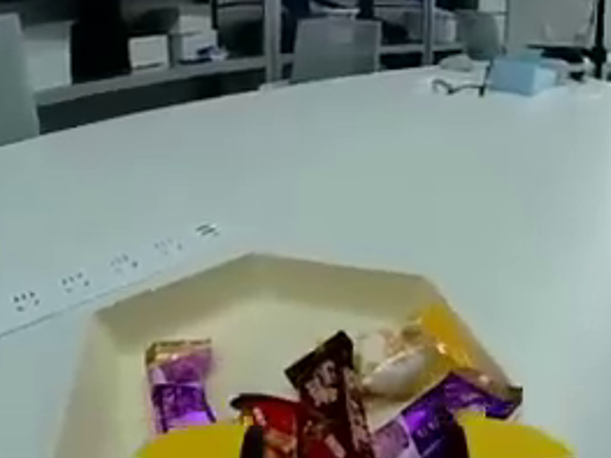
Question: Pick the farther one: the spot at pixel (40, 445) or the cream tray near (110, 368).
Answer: cream tray near (110, 368)

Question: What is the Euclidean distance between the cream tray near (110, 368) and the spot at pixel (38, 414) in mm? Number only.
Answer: 50

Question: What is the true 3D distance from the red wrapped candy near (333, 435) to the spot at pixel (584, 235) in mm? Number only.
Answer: 323

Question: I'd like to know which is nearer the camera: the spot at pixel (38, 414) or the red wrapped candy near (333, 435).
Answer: red wrapped candy near (333, 435)

